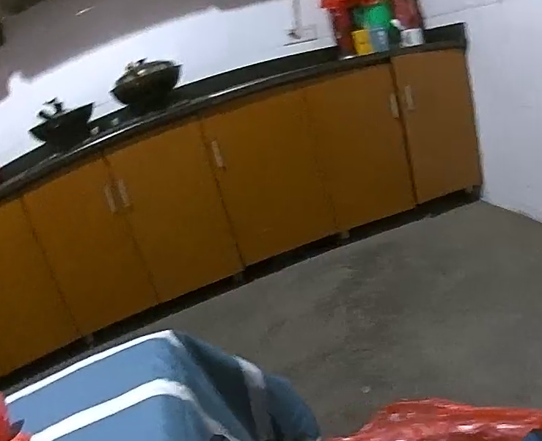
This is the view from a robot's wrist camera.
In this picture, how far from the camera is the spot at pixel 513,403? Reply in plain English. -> The estimated depth of the spot at pixel 513,403 from the camera is 33.2in.
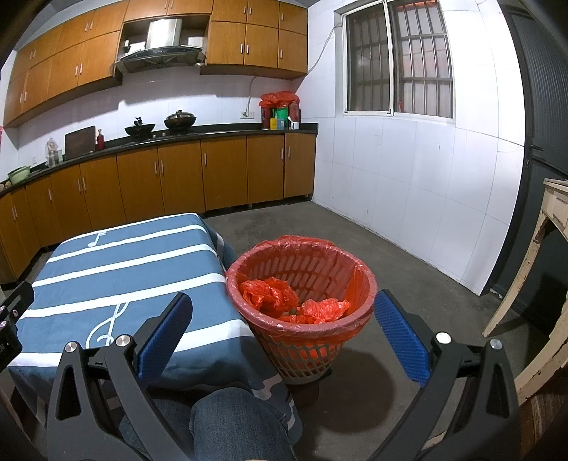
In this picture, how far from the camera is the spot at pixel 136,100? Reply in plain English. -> The estimated depth of the spot at pixel 136,100 from the camera is 62.6in.
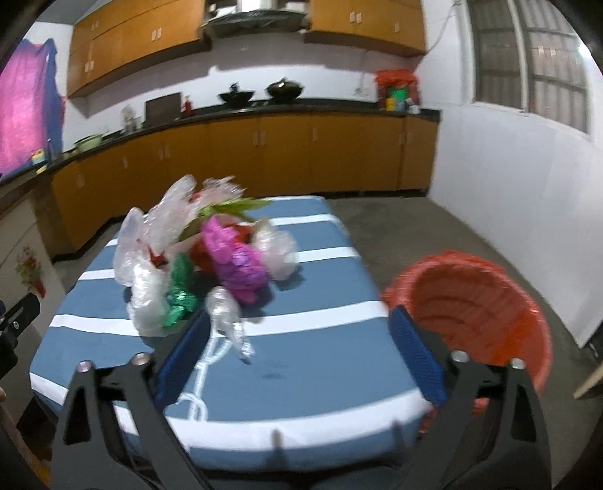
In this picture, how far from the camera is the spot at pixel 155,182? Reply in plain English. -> The estimated depth of the spot at pixel 155,182 from the camera is 62.6in.
